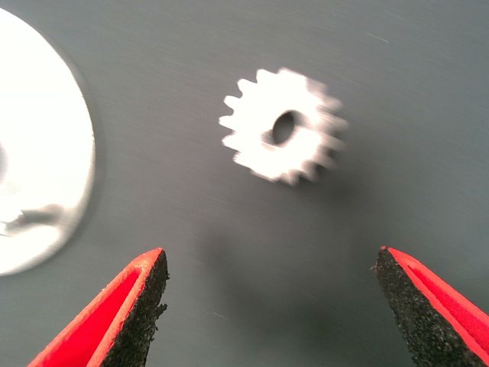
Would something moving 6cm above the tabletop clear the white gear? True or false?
True
